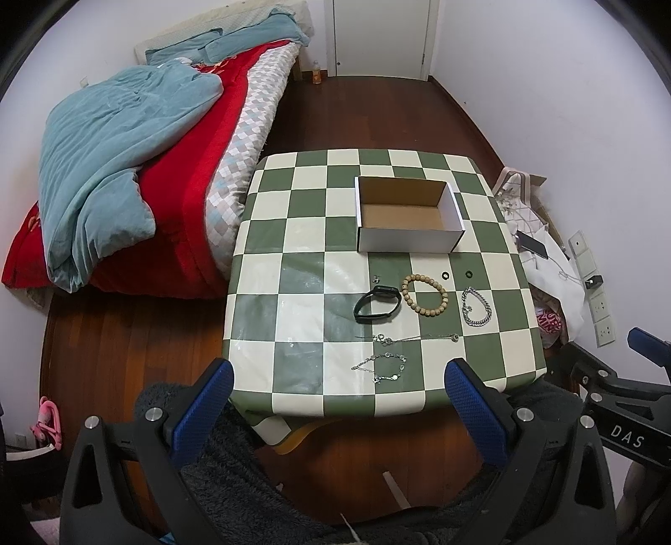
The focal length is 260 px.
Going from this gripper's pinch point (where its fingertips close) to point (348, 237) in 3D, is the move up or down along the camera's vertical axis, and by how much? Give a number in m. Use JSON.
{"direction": "up", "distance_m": 0.119}

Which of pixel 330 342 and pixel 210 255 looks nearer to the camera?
pixel 330 342

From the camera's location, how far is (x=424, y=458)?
2.079ft

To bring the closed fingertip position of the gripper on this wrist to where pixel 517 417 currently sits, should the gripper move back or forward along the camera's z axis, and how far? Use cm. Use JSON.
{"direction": "back", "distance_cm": 6.9}

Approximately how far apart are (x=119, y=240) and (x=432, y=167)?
72.7 centimetres

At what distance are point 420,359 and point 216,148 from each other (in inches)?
25.72

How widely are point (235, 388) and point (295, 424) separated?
13.5 centimetres

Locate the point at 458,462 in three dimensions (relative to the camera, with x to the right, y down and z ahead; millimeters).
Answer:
(390, 574, 617)

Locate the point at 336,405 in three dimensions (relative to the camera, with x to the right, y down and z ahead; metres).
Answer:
(-0.002, 0.170, 0.335)

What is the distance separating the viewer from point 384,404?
33.4 cm

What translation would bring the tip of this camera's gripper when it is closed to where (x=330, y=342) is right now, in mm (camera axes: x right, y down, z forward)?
(-11, 51, 244)

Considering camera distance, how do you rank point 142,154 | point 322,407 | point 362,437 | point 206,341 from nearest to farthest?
point 322,407 → point 142,154 → point 362,437 → point 206,341

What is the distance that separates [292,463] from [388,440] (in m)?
0.302

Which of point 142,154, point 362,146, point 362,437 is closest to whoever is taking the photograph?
point 142,154

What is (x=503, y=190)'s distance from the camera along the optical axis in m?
0.758

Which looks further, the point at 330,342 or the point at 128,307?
the point at 128,307

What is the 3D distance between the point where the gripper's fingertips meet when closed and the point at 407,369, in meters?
0.262

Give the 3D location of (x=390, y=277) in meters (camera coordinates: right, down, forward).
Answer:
(0.087, -0.012, 0.417)

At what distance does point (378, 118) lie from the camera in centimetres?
137.3

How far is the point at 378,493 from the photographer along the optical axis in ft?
1.928

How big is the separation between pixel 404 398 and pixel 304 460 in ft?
1.694

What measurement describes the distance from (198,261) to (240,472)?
450 mm

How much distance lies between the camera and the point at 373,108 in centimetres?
143.3

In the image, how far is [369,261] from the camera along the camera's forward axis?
0.431 m

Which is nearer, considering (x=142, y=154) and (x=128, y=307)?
(x=142, y=154)

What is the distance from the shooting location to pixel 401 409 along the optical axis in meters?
0.334

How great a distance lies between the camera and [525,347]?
0.355 meters
